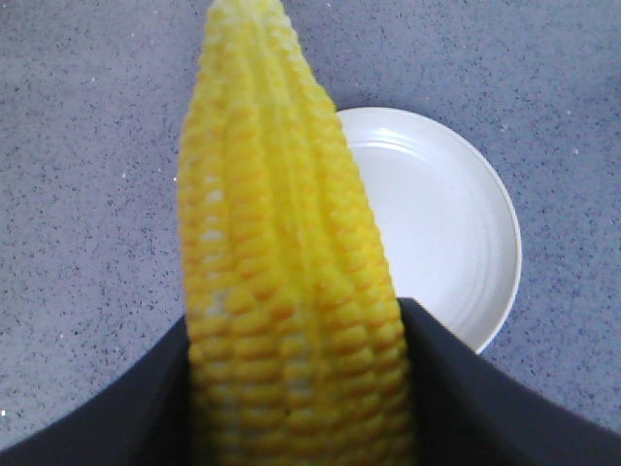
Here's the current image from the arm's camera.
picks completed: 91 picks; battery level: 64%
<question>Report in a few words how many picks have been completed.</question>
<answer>91 picks</answer>
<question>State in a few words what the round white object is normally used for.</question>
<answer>Serving or holding food</answer>
<question>distance from camera to the surface at [403, 233]? [centimeters] Number only.</question>
<answer>36.1</answer>
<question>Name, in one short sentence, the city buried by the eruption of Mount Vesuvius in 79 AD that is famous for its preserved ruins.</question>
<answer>The city was Pompeii.</answer>
<question>Identify the one closer to the camera: the surface at [281, 341] or the surface at [96, 69].</question>
<answer>surface at [281, 341]</answer>
<question>Camera-to-plate located at [456, 234] range? [centimeters] Number only.</question>
<answer>36.1</answer>
<question>The surface at [227, 132] or the surface at [415, 290]: which one is nearer the camera?</question>
<answer>surface at [227, 132]</answer>
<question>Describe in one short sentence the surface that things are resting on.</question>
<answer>It is a grey, speckled surface that looks like a stone countertop.</answer>
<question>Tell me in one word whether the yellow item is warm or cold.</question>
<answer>Unknown</answer>
